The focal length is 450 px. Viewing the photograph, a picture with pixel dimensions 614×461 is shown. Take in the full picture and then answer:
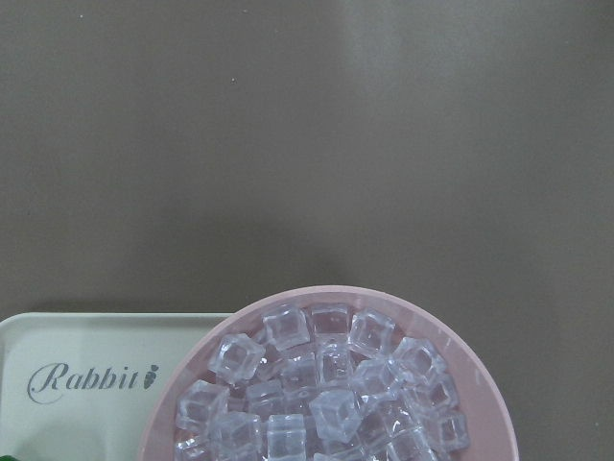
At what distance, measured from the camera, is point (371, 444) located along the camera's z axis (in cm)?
27.3

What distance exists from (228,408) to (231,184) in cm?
15.9

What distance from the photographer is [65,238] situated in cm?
32.2

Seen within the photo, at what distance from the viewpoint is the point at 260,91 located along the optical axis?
1.139 feet

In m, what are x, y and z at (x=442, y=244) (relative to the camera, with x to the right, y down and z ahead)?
(0.106, 0.009, 0.350)

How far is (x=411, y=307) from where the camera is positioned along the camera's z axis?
23.9cm

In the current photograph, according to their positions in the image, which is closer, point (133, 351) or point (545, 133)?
point (133, 351)

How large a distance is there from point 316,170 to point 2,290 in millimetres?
241

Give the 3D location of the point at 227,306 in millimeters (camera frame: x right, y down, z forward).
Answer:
(-59, 54, 329)

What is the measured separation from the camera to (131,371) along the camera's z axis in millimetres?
316

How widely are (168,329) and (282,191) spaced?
0.131 m

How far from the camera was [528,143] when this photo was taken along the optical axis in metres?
0.366

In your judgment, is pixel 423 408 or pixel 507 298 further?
pixel 507 298

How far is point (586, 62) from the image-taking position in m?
0.379

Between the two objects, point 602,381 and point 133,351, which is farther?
point 602,381

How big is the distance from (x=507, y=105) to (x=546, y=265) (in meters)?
0.134

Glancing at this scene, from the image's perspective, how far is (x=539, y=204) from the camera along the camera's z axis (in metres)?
0.362

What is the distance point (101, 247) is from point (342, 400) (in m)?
0.202

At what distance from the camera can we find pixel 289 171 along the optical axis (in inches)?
13.53

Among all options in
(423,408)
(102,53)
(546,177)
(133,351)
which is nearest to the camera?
(423,408)

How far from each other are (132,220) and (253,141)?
107 millimetres

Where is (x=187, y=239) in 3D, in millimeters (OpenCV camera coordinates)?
(-89, 5, 331)

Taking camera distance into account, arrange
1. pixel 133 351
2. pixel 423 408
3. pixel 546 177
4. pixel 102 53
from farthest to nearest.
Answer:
pixel 546 177 > pixel 102 53 > pixel 133 351 > pixel 423 408
